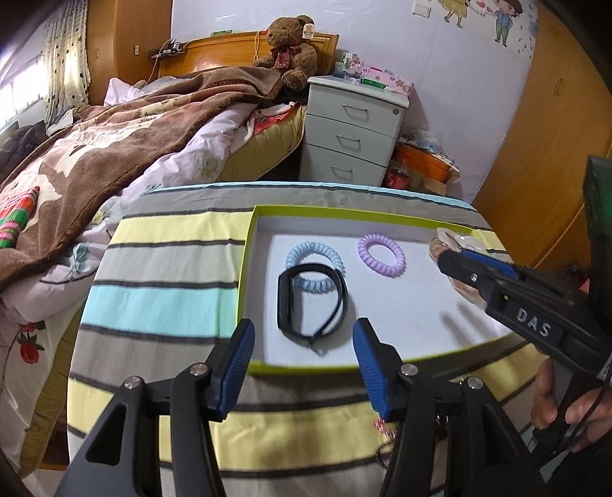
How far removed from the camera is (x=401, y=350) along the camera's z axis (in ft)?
0.571

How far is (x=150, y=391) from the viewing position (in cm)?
6.5

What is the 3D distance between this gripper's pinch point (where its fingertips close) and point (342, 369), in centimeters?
4.6

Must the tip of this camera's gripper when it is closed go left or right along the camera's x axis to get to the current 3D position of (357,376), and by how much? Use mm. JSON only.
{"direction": "right", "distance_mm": 42}

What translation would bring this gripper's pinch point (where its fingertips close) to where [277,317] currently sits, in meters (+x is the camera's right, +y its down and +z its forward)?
(-0.018, 0.005, 0.037)

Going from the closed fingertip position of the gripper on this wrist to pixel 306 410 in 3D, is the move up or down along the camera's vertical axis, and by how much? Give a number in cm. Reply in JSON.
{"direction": "down", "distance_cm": 6.8}

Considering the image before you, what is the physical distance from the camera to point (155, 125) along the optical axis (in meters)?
0.599

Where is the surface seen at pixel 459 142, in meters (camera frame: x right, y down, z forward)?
(0.886, -0.683, 0.985)

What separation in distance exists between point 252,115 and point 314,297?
790 mm

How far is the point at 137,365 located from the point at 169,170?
0.405m

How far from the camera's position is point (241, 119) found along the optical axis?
0.647 metres

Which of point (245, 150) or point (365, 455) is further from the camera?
point (245, 150)

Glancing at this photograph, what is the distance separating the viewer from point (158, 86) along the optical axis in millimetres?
948

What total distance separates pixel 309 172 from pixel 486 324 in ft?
3.241

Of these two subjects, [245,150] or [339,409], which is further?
[245,150]

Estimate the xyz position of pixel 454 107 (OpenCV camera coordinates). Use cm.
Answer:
(82.0, -84.1, 86.1)

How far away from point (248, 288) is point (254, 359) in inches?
2.22

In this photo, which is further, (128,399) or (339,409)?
(339,409)

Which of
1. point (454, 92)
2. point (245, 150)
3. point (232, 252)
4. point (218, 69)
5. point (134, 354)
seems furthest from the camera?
point (454, 92)

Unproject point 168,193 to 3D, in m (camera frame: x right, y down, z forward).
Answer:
(-0.182, -0.094, 0.273)

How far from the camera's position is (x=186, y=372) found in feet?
0.234

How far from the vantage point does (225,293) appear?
0.630ft

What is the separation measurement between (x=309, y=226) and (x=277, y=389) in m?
0.159

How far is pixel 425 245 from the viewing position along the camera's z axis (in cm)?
26.1

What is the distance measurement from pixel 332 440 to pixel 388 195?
312 mm

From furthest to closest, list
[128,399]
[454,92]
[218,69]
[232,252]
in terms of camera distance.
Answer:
[454,92]
[218,69]
[232,252]
[128,399]

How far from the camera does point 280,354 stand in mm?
163
